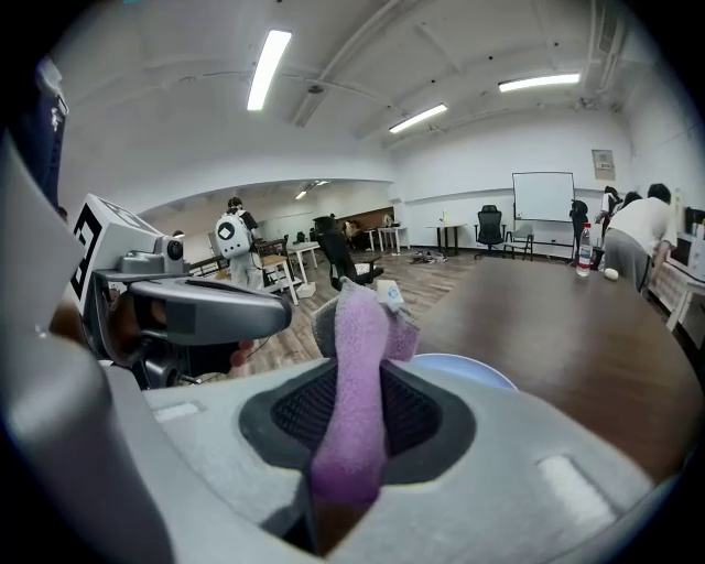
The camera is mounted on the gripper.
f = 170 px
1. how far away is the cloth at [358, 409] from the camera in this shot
Looks like 80mm.
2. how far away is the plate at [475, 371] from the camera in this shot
Looks like 229mm.
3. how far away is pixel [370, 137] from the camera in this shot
Looks like 3747mm.
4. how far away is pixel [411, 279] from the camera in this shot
Looks like 2846mm.
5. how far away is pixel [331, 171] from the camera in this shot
Looks like 3497mm.
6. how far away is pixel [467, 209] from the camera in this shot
Looks like 3666mm.
